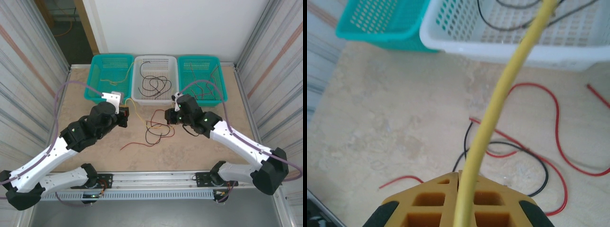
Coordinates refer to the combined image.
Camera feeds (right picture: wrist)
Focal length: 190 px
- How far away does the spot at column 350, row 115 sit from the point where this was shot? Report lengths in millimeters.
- 479 millimeters
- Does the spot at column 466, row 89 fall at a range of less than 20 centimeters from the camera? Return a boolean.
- False
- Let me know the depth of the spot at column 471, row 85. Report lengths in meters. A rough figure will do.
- 0.34 meters
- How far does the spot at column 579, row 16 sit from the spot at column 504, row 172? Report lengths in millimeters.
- 257 millimeters
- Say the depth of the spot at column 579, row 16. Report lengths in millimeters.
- 277 millimeters
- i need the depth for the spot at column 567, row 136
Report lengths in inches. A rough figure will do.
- 10 inches
